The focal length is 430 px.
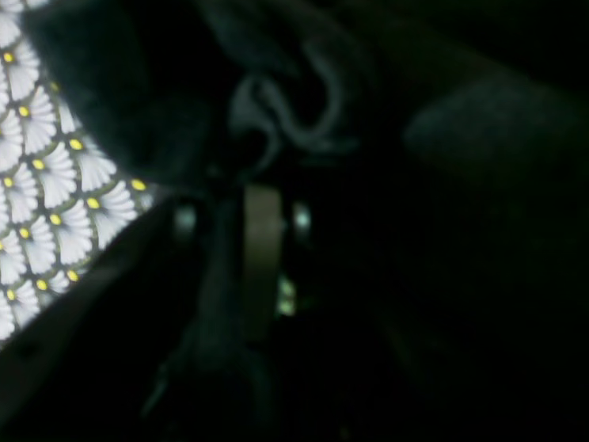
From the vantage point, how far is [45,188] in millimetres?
173

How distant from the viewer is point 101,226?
0.163 meters

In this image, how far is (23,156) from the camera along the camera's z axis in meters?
0.175

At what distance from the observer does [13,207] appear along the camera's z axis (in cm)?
18.3

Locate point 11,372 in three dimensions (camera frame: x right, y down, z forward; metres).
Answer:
(-0.038, 0.020, 0.052)

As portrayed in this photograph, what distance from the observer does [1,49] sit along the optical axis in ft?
0.565

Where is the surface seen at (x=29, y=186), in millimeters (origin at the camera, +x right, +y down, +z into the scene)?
(-118, -15, 176)

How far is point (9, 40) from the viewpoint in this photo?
0.558 feet

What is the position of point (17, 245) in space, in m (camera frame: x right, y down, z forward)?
(-0.130, 0.011, 0.185)

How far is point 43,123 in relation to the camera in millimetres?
168

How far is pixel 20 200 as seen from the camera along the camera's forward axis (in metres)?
0.180

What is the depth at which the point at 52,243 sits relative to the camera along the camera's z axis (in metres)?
0.175
